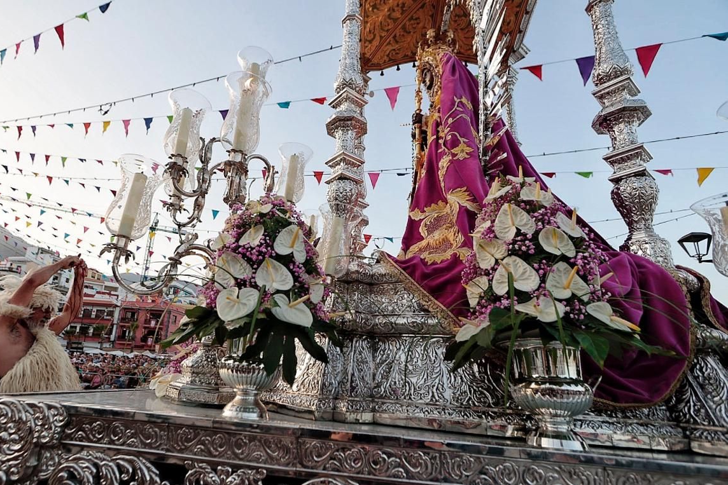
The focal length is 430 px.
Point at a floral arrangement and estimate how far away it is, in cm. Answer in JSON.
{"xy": [536, 280], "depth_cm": 113.7}
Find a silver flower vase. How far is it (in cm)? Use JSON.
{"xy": [550, 391], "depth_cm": 108.4}
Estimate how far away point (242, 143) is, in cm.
160.8
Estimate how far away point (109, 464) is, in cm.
102.8
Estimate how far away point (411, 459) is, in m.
0.94
